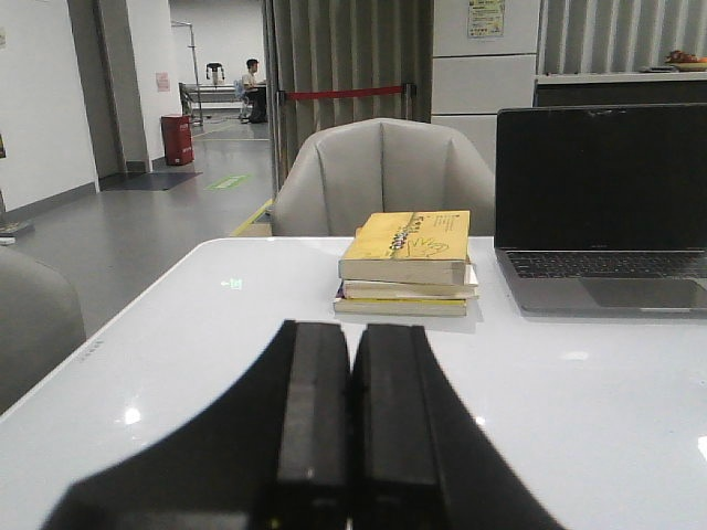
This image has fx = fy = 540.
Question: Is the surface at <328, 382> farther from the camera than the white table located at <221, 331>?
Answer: Nope.

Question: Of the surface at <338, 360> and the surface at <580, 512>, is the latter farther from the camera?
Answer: Yep.

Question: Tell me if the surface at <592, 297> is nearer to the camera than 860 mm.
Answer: Yep.

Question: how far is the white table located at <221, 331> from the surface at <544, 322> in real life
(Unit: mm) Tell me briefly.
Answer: approx 354 mm

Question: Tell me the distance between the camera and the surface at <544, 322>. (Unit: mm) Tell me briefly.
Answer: 595 mm, roughly.

